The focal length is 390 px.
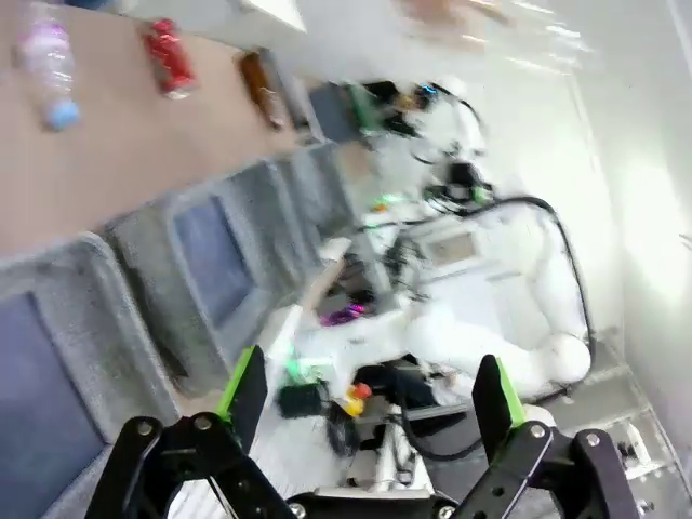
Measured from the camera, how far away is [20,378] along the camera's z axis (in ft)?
0.780

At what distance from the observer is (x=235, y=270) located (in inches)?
23.16

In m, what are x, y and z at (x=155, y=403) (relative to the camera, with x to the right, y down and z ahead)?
(-0.169, 0.123, 0.305)

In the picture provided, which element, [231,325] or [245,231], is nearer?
[231,325]

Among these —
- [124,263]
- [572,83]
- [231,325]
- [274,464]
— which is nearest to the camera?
[124,263]

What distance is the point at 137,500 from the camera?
7.0 centimetres

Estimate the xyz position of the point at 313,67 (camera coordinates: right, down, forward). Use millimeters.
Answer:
(-298, -1801, 3260)

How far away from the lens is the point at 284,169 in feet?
2.160

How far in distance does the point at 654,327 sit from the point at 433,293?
2123 mm

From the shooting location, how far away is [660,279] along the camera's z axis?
2254 millimetres

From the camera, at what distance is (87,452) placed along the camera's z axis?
27.7cm

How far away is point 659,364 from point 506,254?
177.3 centimetres

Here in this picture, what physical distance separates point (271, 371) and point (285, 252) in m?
0.208

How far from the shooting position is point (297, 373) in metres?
0.926

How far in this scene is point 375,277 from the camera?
2098 millimetres

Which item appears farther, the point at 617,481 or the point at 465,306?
the point at 465,306

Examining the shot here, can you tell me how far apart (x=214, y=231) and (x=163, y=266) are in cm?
22.9
